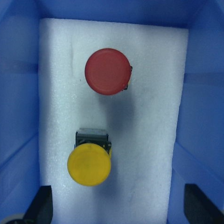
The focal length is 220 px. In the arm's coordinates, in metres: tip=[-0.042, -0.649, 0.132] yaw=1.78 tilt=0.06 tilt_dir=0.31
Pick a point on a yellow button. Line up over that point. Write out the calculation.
Yellow button: at (89, 164)
Where the gripper would land: (113, 169)
Offset right in the image ≈ -0.021 m
Offset up in the image ≈ 0.006 m
Image right, in the arm's axes = (cos(yaw), sin(yaw)) = (cos(1.78), sin(1.78)) = (-0.208, 0.978)
Image up, in the arm's axes = (-sin(yaw), cos(yaw)) = (-0.978, -0.208)
Move = offset right · image right + offset up · image up = -0.021 · (-0.208, 0.978) + 0.006 · (-0.978, -0.208) = (-0.001, -0.022) m
Target = tip + move = (-0.042, -0.649) + (-0.001, -0.022) = (-0.043, -0.671) m
Distance to move = √((-0.001)² + (-0.022)²) = 0.022 m
Lined up before the move (within 0.02 m)? 0.022 ≥ 0.02, so no
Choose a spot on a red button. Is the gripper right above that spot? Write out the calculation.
Red button: at (107, 71)
Where the gripper would land: (113, 169)
Offset right in the image ≈ -0.005 m
Offset up in the image ≈ 0.088 m
Image right, in the arm's axes = (cos(yaw), sin(yaw)) = (cos(1.78), sin(1.78)) = (-0.208, 0.978)
Image up, in the arm's axes = (-sin(yaw), cos(yaw)) = (-0.978, -0.208)
Move = offset right · image right + offset up · image up = -0.005 · (-0.208, 0.978) + 0.088 · (-0.978, -0.208) = (-0.085, -0.023) m
Target = tip + move = (-0.042, -0.649) + (-0.085, -0.023) = (-0.127, -0.672) m
Distance to move = √((-0.085)² + (-0.023)²) = 0.088 m
Lined up (within 0.02 m)? 0.088 ≥ 0.02, so no
